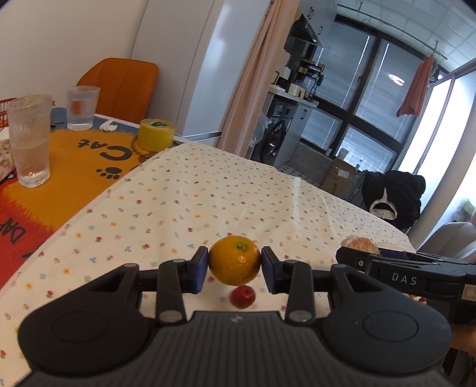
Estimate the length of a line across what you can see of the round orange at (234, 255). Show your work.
Real size ≈ 3.4 cm
Opposite edges: (233, 285), (235, 235)
Size in the image = sqrt((235 - 233)^2 + (285 - 235)^2) = 50 px
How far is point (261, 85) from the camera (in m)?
1.133
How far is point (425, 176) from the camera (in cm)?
130.9
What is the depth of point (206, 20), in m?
0.688
